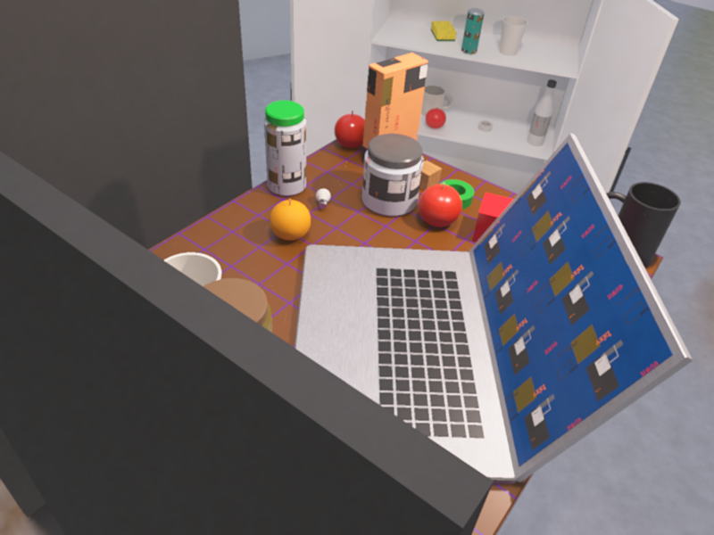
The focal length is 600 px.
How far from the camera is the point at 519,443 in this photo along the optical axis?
0.619m

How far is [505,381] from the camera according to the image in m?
0.679

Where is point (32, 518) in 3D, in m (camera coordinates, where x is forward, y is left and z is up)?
(1.379, 0.744, -0.576)

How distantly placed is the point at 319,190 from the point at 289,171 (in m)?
0.055

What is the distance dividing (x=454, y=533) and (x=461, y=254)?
69.5cm

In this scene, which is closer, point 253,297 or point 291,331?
point 253,297

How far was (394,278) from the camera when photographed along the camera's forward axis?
2.681ft

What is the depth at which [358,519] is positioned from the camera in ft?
0.749

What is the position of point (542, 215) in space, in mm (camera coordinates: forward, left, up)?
(732, -225, 64)

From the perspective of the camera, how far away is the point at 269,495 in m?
0.277

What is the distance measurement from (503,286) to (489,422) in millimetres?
178

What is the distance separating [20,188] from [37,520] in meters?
1.365

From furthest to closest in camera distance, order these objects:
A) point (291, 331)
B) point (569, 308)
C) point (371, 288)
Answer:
point (371, 288)
point (291, 331)
point (569, 308)

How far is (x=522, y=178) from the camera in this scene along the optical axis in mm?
2449

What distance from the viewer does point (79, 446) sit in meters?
0.510

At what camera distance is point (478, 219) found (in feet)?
2.883

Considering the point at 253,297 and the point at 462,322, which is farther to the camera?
the point at 462,322

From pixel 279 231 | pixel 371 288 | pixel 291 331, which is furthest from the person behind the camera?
pixel 279 231

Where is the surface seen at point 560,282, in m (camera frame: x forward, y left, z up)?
(0.655, -0.221, -0.016)

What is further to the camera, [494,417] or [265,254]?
[265,254]

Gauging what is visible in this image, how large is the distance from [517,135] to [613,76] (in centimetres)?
52.4

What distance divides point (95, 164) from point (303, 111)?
45.2 cm

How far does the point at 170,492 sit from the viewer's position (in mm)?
394
